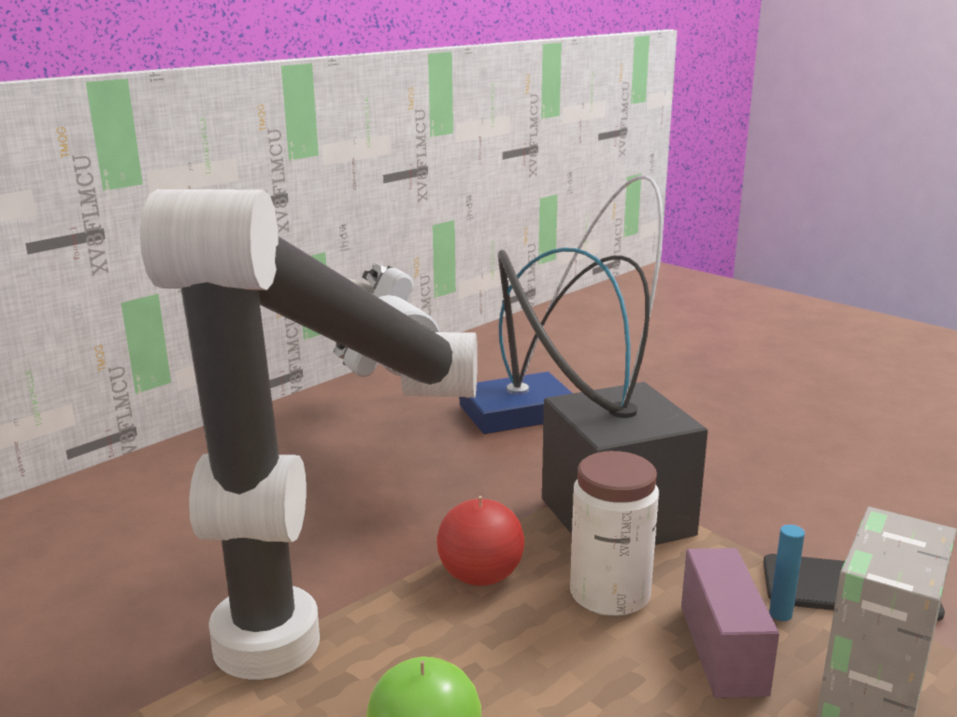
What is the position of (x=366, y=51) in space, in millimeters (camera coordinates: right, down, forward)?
(-372, -1021, 3116)

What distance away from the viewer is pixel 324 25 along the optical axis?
9.881 ft

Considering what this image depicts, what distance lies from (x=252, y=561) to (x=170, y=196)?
281 mm

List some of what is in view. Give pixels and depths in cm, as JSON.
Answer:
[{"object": "cylinder", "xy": [786, 572], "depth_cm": 77.9}]

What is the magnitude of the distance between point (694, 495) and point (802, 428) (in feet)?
1.01

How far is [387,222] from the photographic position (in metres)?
1.28

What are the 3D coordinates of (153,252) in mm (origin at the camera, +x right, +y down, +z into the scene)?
(-206, -67, 595)

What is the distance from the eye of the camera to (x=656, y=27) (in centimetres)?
373.2

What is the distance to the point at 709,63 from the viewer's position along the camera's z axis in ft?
12.94

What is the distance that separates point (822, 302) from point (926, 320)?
237.8 cm

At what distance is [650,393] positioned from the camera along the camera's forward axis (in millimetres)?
945

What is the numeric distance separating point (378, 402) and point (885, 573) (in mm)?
724

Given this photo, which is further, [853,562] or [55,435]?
[55,435]

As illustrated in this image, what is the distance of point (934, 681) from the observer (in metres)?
0.73

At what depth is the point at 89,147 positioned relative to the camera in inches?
37.96

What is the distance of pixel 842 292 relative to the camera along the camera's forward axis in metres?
3.95

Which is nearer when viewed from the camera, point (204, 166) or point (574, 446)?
point (574, 446)

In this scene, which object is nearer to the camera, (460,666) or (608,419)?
(460,666)
